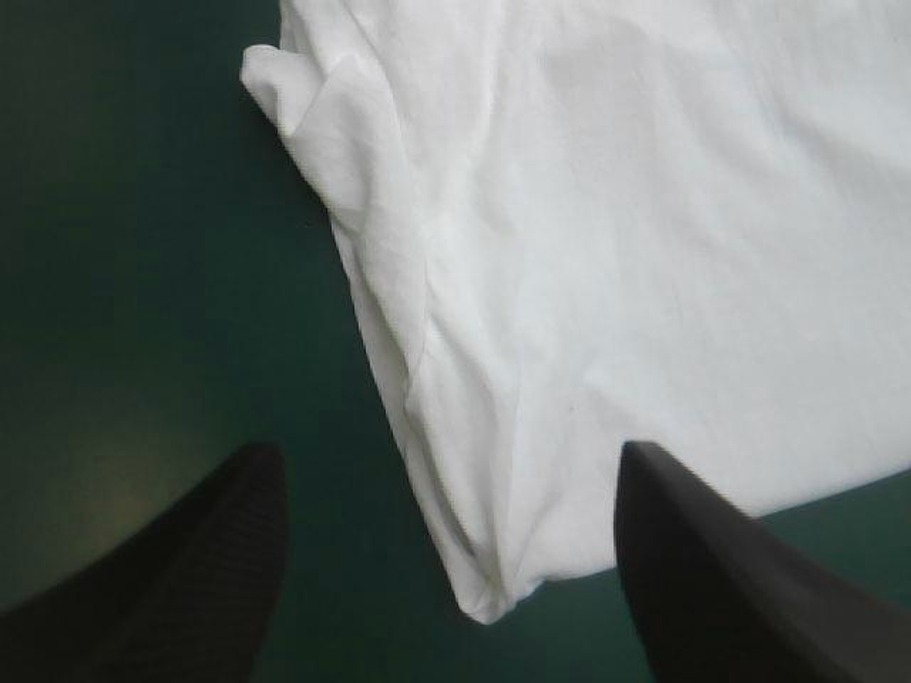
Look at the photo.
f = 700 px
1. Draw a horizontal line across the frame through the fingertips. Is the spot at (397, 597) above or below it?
below
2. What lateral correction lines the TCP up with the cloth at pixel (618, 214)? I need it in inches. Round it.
right 3
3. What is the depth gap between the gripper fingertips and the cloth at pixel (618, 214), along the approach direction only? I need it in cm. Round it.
21
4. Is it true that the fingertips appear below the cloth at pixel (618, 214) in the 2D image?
yes
